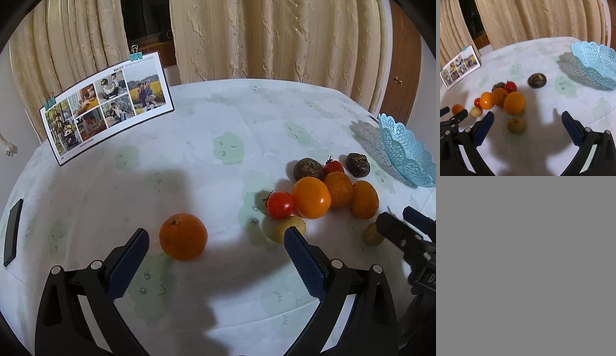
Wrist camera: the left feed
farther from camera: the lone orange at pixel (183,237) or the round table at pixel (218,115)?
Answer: the round table
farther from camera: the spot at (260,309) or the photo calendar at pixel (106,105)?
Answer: the photo calendar at pixel (106,105)
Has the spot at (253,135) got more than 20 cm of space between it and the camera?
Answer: yes
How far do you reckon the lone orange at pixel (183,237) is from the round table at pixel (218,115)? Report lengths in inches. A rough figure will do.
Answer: 10 in
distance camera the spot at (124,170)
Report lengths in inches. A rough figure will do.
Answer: 9 in
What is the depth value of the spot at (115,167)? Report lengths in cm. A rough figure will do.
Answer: 22 cm
